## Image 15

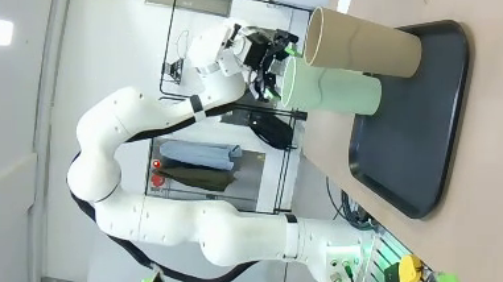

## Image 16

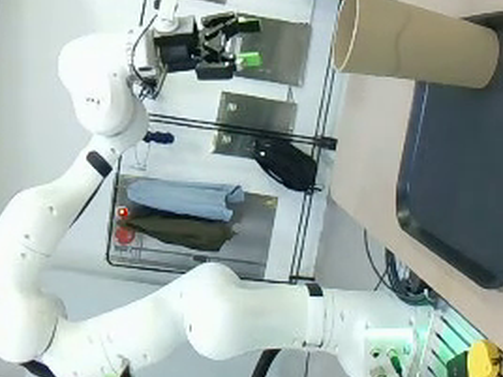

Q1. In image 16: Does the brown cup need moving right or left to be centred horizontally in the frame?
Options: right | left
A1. left

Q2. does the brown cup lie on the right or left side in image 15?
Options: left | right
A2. right

